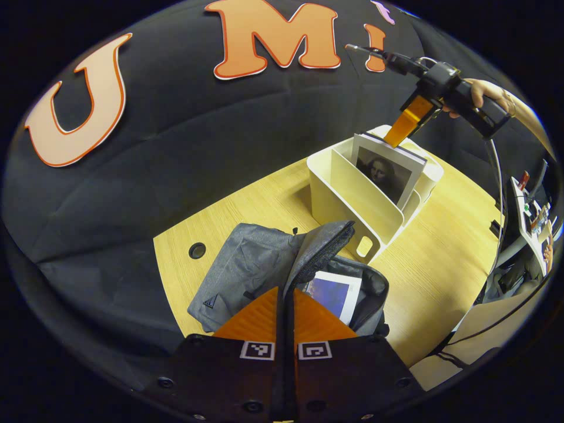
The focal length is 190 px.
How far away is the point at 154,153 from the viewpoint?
0.323 meters

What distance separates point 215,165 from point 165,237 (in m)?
0.317

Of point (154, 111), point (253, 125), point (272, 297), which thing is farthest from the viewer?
point (253, 125)

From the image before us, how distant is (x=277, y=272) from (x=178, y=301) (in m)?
0.285

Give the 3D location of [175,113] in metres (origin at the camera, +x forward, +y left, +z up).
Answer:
(0.284, 0.210, 0.225)

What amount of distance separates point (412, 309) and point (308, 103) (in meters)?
0.673

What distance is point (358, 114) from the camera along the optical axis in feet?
2.040

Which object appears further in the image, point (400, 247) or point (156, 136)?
point (400, 247)

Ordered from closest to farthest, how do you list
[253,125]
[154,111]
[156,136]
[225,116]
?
[154,111], [156,136], [225,116], [253,125]

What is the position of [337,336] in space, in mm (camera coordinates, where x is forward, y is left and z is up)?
(73, -29, -72)

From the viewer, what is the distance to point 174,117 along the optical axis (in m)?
0.291

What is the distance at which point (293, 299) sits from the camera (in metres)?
0.117

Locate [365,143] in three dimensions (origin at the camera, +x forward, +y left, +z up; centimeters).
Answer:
(34.9, -17.9, 16.5)

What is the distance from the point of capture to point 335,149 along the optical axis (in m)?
0.423

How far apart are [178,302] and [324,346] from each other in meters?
0.478

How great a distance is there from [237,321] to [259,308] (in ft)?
0.066

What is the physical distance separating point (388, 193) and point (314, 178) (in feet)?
0.581

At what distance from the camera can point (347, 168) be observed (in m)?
0.403

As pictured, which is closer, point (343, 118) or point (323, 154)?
point (323, 154)

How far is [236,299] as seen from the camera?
13.56 inches

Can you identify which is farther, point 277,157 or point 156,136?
point 277,157

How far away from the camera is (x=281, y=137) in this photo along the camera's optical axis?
0.523 meters

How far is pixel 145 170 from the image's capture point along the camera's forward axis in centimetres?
33.7
